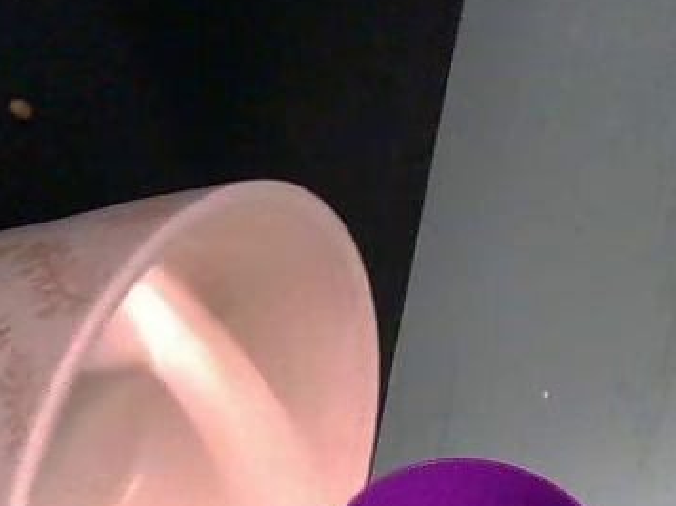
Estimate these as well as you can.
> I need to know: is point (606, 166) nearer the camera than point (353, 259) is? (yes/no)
No.
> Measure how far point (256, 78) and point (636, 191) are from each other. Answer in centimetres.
About 50.5 centimeters.
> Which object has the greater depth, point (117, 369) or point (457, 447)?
Point (457, 447).
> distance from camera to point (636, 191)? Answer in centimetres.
About 68.8 centimeters.
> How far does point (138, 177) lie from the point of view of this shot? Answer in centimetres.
About 23.9 centimeters.
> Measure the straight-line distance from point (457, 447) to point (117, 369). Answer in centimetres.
About 54.4 centimeters.
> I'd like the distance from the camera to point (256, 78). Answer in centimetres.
About 28.9 centimeters.
